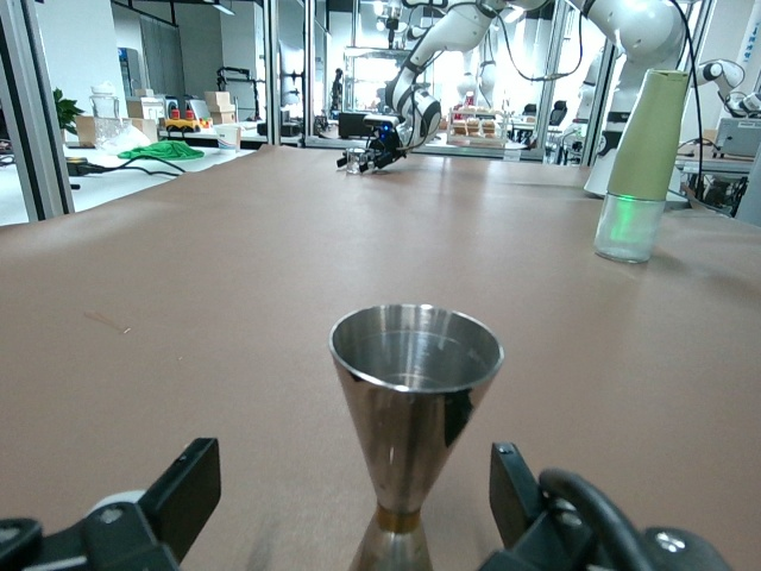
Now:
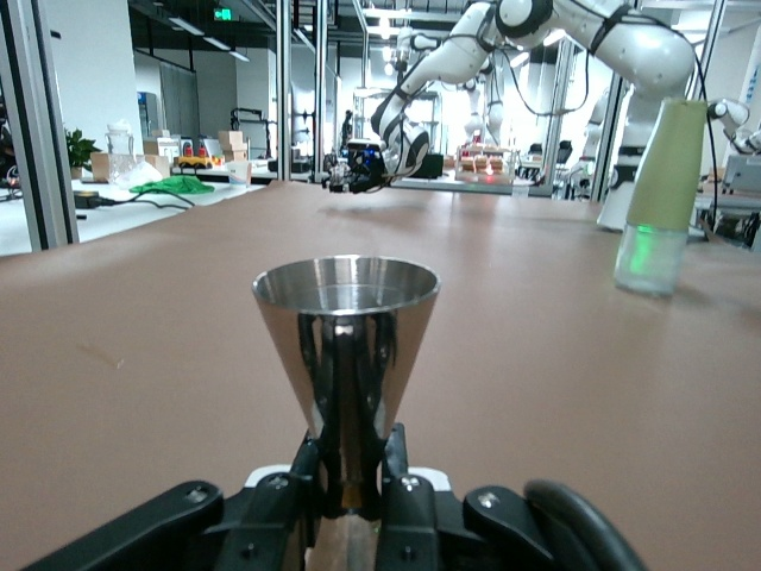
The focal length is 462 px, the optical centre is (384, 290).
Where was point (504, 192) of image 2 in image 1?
[496, 156]
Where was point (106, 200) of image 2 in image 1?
[95, 167]
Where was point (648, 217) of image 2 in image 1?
[627, 186]
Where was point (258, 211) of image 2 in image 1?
[250, 177]
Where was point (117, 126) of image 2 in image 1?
[101, 89]
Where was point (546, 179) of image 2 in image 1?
[538, 142]
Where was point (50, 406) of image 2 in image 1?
[68, 368]
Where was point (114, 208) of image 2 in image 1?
[104, 175]
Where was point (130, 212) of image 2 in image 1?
[121, 179]
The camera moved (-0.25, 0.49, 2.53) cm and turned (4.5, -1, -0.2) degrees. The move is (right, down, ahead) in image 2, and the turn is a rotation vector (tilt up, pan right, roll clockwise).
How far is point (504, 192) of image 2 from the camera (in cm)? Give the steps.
Same point in image 1: (496, 156)
Lens distortion: small
Corrected for the turn = (496, 156) rotated by (-4.5, 1, 0.2) degrees = (503, 194)
Disparity in y = 194 − 192 = 2 px, too small to triangulate
Depth by eye ≈ 229.0 cm
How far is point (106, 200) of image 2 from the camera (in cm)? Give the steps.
Same point in image 1: (95, 167)
Lens distortion: small
Corrected for the turn = (95, 167) rotated by (-4.5, 1, 0.2) degrees = (111, 205)
Disparity in x = 111 − 106 = 5 px, too small to triangulate
Depth by eye ≈ 107.4 cm
